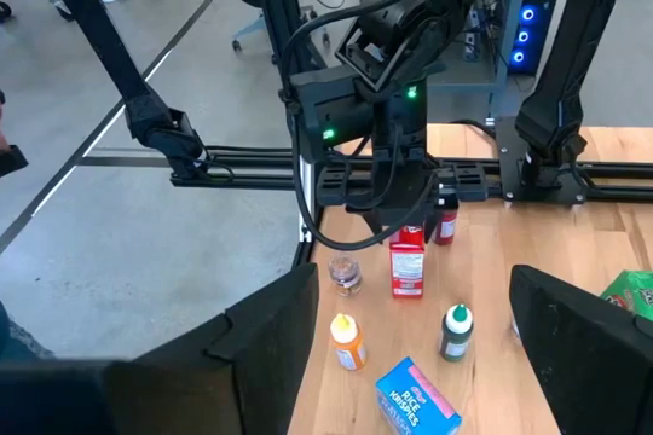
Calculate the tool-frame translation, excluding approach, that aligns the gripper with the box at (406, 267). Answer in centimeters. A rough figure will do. You'd move 2cm right and 17cm down.
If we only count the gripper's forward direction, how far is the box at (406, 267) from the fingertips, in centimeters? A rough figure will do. Estimated 33cm.
